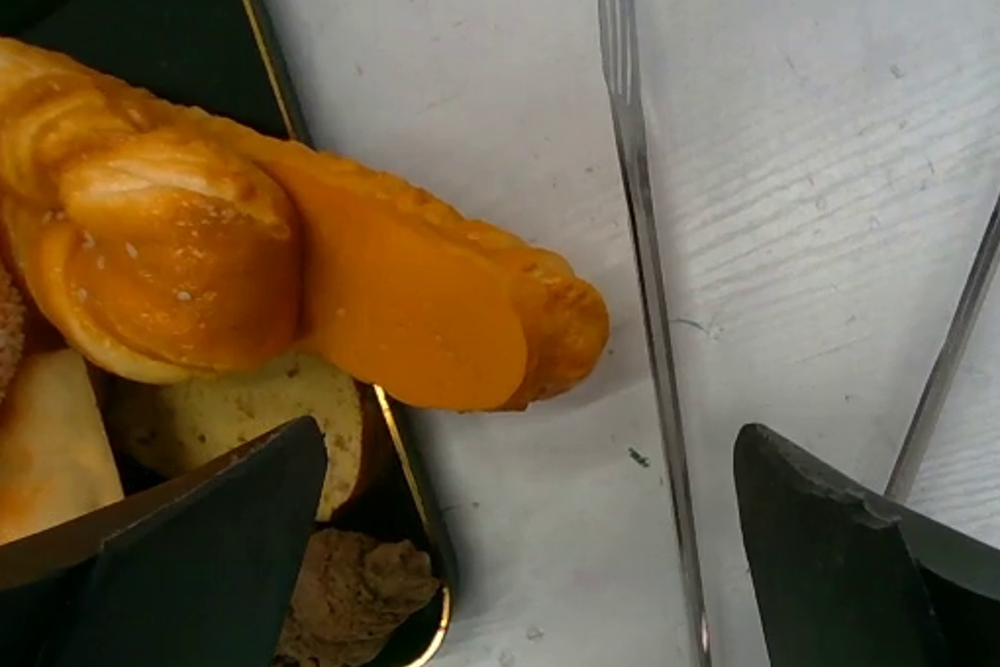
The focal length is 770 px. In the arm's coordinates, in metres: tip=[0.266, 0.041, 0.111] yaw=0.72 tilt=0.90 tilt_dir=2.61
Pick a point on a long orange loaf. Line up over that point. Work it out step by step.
Long orange loaf: pixel (412, 299)
Going straight down, the gripper lands at: (656, 396)
Error right in the image ≈ -0.049 m
Error up in the image ≈ 0.029 m
Image right, in the arm's axes = (cos(yaw), sin(yaw)) = (cos(0.72), sin(0.72)) = (0.752, 0.659)
Image up, in the arm's axes = (-sin(yaw), cos(yaw)) = (-0.659, 0.752)
Move = error right × image right + error up × image up = -0.049 × (0.752, 0.659) + 0.029 × (-0.659, 0.752) = (-0.056, -0.010) m
Goal = tip + move = (0.266, 0.041) + (-0.056, -0.010) = (0.210, 0.031) m
Distance to move = √((-0.056)² + (-0.010)²) = 0.057 m
Lined up before the move (within 0.02 m)? 0.057 ≥ 0.02, so no
